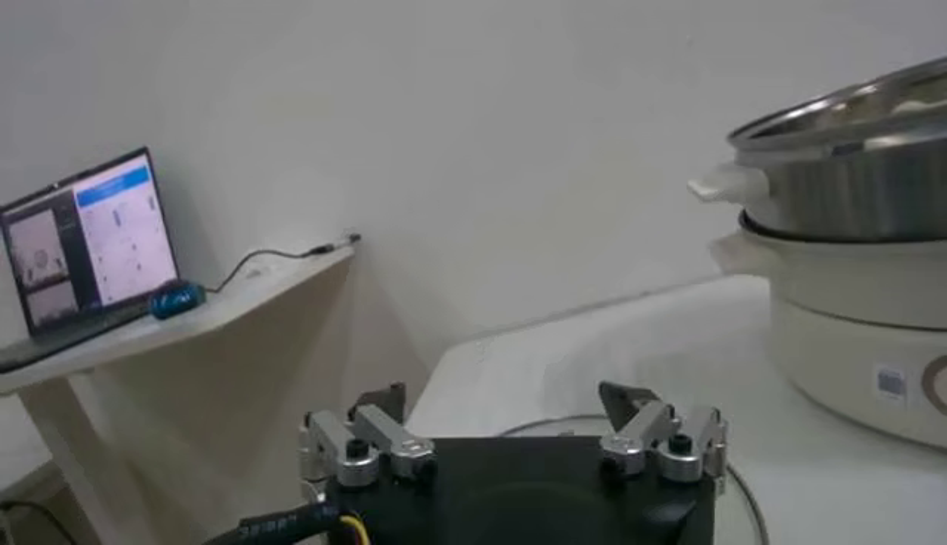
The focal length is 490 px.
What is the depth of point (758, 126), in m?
0.44
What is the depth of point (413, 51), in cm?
69.4
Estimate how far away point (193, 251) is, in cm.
82.8
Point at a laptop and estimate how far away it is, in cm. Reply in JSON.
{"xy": [91, 253], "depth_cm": 77.1}
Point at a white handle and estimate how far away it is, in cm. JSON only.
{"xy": [734, 184], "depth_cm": 35.5}
